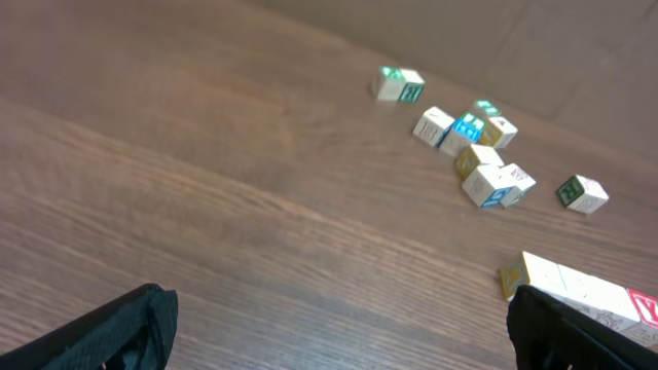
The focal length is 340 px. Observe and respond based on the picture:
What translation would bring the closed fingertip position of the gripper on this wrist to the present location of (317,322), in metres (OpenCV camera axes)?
(-0.007, 0.049, 0.107)

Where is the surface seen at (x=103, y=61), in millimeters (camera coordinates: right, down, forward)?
(-220, -121, 319)

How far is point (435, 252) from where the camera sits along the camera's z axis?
0.888 feet

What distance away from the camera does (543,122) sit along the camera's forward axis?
536 mm

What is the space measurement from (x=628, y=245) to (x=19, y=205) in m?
0.538

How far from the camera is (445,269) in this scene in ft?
0.856

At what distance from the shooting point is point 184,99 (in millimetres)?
315

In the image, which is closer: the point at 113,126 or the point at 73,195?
the point at 73,195

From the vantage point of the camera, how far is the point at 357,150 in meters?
0.337

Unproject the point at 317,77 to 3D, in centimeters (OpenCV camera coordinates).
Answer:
(-1.7, -13.7, 42.2)

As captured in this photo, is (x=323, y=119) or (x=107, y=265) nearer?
(x=107, y=265)

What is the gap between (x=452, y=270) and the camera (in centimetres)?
26.2

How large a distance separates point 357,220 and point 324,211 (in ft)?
0.092

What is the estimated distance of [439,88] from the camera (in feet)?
1.682

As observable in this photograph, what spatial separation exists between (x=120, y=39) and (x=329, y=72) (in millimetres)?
240

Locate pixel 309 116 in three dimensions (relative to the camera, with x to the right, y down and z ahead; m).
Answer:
(-0.022, -0.074, 0.355)

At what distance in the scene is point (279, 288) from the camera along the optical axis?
0.692 feet

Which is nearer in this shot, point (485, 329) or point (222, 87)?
point (485, 329)

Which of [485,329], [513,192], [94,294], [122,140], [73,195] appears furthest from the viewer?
[513,192]

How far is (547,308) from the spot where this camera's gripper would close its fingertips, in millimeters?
54

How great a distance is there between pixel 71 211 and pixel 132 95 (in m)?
0.135

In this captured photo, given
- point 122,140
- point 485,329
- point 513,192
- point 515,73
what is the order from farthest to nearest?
point 515,73, point 513,192, point 122,140, point 485,329

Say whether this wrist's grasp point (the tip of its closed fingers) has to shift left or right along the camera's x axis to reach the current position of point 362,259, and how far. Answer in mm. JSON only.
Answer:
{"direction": "right", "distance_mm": 24}

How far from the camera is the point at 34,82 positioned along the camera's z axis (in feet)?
0.893

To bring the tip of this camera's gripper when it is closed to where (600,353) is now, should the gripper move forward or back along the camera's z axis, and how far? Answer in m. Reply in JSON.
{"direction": "back", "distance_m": 0.036}

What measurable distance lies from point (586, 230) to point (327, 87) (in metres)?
0.331

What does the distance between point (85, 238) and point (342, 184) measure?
0.188 meters
